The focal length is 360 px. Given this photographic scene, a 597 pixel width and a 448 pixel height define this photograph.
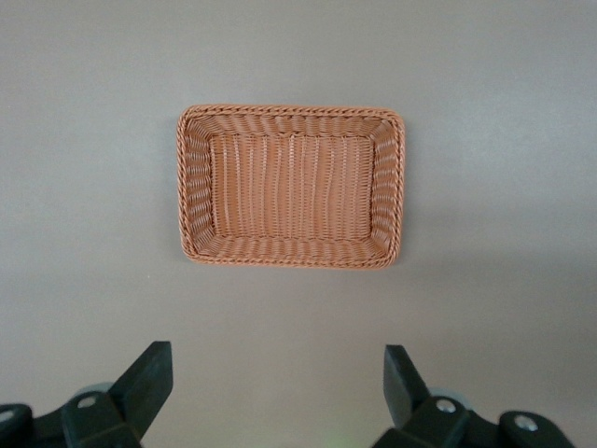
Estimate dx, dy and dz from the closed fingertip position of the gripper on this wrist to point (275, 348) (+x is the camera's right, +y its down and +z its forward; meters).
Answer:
(-0.037, 0.156, 0.491)

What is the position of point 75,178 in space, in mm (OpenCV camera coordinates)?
(-392, -85, 620)

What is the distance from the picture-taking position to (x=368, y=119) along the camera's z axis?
54.3 cm

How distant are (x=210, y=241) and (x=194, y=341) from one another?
195 millimetres

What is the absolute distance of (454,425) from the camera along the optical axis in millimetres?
97

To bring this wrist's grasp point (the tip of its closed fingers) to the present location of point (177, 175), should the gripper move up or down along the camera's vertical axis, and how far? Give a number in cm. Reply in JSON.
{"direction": "up", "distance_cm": 14.4}

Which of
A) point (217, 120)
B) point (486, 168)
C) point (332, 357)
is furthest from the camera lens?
point (332, 357)

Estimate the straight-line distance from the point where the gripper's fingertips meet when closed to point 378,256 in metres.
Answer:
0.429

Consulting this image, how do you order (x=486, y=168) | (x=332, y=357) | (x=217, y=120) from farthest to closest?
(x=332, y=357) > (x=486, y=168) > (x=217, y=120)

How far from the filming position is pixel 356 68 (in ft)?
1.909

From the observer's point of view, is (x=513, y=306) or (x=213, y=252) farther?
(x=513, y=306)

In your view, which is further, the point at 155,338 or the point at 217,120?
the point at 155,338

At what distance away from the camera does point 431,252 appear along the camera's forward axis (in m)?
0.622

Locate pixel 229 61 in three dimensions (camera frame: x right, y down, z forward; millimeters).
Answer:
(-118, -272, 586)

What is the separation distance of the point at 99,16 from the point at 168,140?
223 millimetres

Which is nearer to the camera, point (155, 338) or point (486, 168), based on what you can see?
point (486, 168)

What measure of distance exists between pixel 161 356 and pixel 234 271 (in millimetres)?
501

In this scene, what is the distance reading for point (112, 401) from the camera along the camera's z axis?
112 millimetres

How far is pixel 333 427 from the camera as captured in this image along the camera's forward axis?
67.2 centimetres

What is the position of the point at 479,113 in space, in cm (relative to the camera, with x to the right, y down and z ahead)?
(29.2, -18.8, 58.8)

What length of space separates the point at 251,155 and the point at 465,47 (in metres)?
0.386

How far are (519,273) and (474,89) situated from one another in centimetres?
32.2

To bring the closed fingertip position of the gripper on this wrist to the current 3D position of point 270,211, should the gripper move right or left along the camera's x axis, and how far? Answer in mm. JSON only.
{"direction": "left", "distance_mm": 43}

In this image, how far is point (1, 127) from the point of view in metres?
0.610

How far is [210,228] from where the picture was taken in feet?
2.020

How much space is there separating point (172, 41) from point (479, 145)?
533 mm

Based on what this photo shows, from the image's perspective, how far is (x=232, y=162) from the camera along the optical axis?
60.6cm
